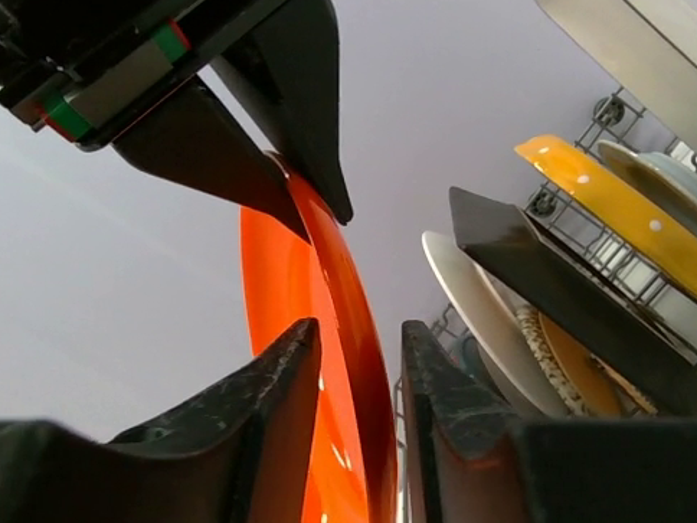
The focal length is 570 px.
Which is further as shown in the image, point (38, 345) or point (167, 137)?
point (38, 345)

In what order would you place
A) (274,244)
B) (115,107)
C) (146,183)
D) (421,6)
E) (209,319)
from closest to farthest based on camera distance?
(115,107) < (274,244) < (421,6) < (146,183) < (209,319)

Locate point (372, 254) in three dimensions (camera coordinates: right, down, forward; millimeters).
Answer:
(29, -8, 668)

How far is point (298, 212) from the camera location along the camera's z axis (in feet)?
0.51

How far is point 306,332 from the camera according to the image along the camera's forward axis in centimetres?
13.1

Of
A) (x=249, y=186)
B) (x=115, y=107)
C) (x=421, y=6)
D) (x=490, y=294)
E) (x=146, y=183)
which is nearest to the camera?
(x=115, y=107)

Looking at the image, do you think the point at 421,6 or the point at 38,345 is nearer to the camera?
the point at 421,6

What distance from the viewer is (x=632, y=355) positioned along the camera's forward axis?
293mm

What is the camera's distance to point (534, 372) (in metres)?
0.42

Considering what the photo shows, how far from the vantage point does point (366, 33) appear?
0.60 metres

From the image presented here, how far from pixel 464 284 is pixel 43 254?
1.651ft

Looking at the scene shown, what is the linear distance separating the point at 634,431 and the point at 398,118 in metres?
0.62

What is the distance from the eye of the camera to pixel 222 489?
0.202ft

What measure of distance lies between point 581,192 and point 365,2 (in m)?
0.37

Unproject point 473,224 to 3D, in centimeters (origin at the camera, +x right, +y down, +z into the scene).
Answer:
(7.4, -2.2, 33.4)

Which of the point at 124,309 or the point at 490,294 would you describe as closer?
the point at 490,294

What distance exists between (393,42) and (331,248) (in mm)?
516

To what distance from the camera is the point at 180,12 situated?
0.11m

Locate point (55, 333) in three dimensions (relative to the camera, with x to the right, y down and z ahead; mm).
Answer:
(-354, 87, 698)

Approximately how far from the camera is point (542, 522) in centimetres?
3.0

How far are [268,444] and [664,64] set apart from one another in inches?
14.75

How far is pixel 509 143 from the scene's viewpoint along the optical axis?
628 mm

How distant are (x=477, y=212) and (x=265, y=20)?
0.28 metres
